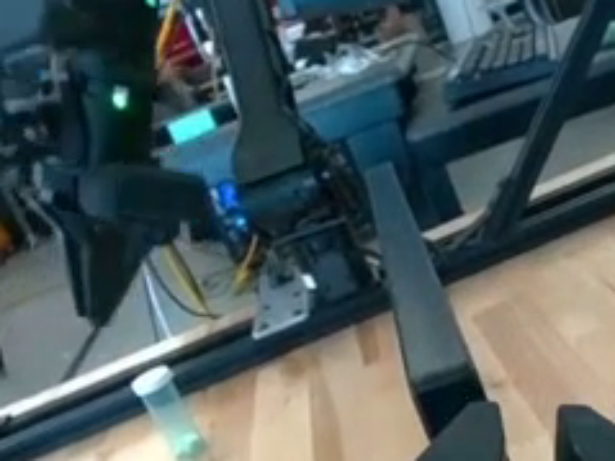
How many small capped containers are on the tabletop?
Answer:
There is one small capped container on the tabletop.
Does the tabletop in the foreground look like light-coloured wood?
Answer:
Yes, the tabletop looks like light-coloured wood.
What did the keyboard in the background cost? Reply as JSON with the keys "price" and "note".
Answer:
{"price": null, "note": "The photo can't show what the keyboard cost."}
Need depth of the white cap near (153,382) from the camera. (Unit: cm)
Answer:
58.7cm
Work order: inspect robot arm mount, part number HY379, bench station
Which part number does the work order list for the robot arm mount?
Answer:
The work order lists part number HY379.
